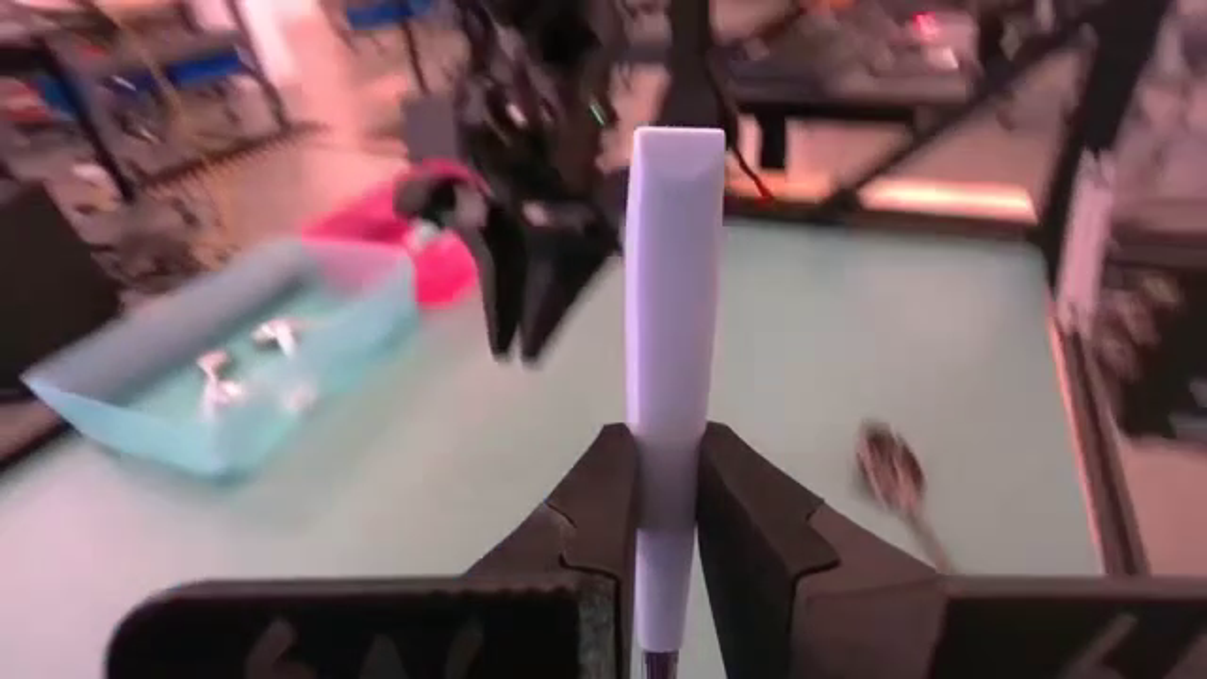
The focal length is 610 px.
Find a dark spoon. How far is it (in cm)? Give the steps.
Pixel: (891, 468)
Edge pixels: (862, 428), (952, 563)
Apparent size = √((952 − 862)² + (563 − 428)²) = 162 px
True size ≈ 10.9 cm
Depth = focal length × true size / apparent size = 610 × 10.9 / 162 = 41.0 cm
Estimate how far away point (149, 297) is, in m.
2.56
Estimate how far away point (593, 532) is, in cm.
6.7
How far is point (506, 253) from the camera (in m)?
0.34
